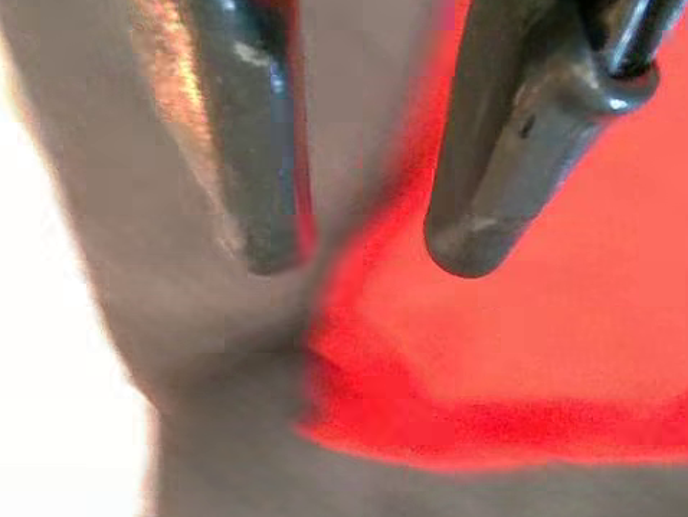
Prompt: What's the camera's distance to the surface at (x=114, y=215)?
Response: 0.35 meters

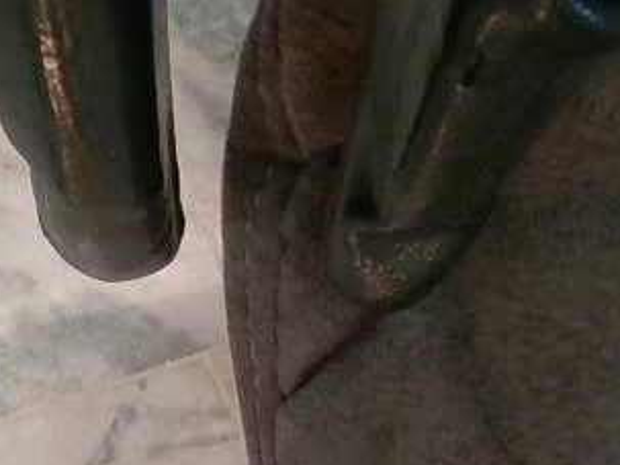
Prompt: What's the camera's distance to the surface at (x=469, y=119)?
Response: 0.06 meters

